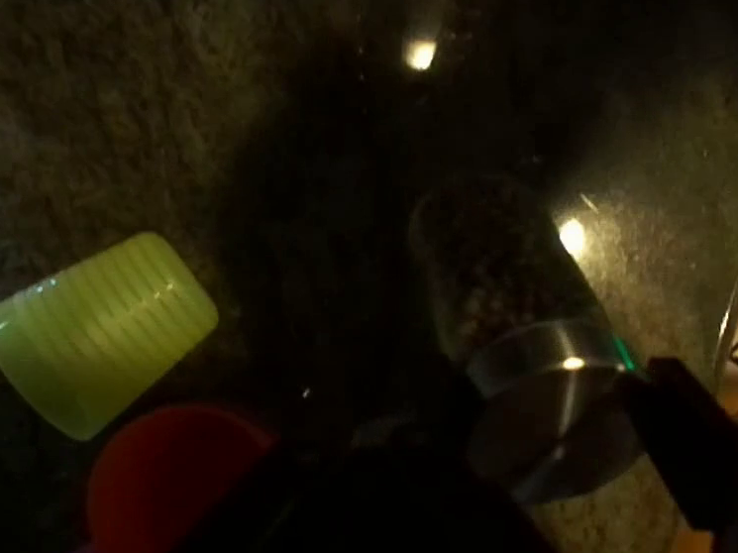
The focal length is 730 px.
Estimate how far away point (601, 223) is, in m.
0.404
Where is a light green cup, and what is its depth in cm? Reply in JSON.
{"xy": [88, 334], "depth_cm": 33.2}
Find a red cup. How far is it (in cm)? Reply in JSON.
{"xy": [185, 451], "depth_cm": 31.2}
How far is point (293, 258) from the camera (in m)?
0.395
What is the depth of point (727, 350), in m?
0.416
